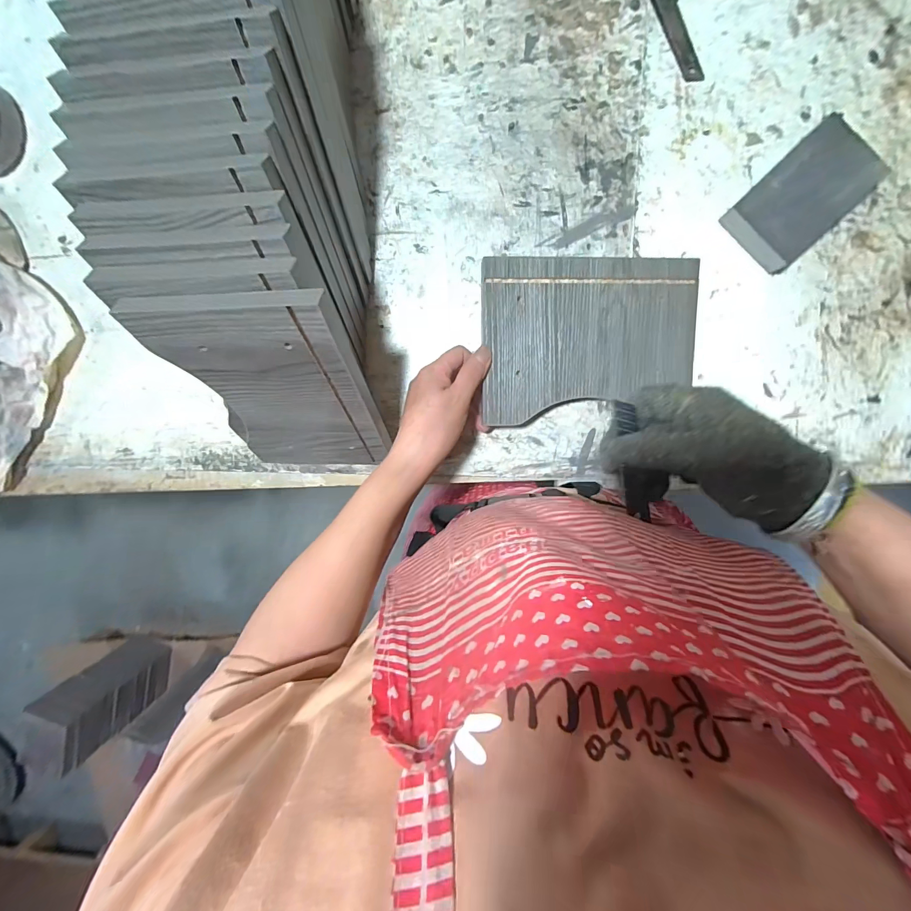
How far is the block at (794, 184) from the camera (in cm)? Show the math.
Endpoints: (746, 251), (862, 139)
Real size: about 13.8 cm
Size in pixels = sqrt((862 - 746)^2 + (251 - 139)^2) = 161 px
Focal length: about 390 px
Distance = focal length * real size / size in pixels = 390 * 13.8 / 161 = 33.4 cm
